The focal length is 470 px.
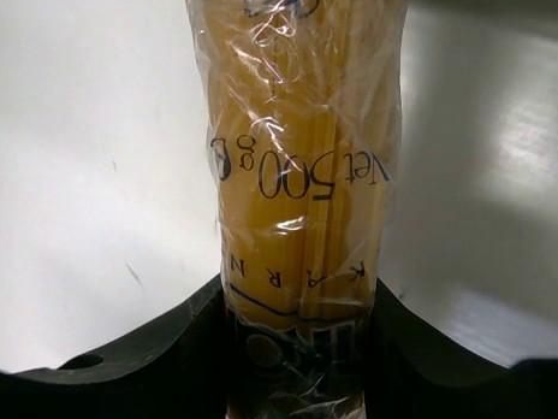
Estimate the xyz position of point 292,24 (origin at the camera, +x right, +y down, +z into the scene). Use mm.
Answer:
(2, -32, 82)

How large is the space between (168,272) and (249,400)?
0.15 m

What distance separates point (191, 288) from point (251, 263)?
15.1 centimetres

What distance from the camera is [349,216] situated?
3.59 inches

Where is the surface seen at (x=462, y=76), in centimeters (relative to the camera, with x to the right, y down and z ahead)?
(6.3, -4.5, 15.7)

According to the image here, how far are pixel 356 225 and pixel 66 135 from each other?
0.768 ft

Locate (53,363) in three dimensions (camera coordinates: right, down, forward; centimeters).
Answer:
(-14.7, 10.0, 31.7)

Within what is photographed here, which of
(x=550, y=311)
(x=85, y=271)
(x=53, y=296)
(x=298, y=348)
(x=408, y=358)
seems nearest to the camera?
(x=408, y=358)

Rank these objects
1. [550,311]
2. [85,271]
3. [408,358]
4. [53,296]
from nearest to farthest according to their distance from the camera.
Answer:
1. [408,358]
2. [550,311]
3. [85,271]
4. [53,296]

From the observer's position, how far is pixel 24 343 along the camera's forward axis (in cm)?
33.4

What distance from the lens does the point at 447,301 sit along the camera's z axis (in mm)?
169

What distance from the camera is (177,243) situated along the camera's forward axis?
0.791 ft

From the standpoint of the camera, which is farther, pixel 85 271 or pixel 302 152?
pixel 85 271

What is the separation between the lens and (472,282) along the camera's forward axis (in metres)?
0.16

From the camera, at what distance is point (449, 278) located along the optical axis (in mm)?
168

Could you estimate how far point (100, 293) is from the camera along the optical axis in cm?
28.0

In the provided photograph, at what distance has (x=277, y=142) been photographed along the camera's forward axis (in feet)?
0.29

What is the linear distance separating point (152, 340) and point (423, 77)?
12.7 cm

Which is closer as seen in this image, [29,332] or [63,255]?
[63,255]

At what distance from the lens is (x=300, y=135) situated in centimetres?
8.6

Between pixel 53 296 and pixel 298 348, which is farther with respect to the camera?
pixel 53 296

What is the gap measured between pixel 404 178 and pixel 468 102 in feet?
0.11

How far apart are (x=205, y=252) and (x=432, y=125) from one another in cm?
12.3
